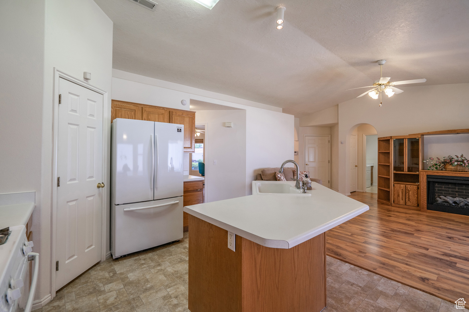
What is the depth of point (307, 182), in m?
2.129
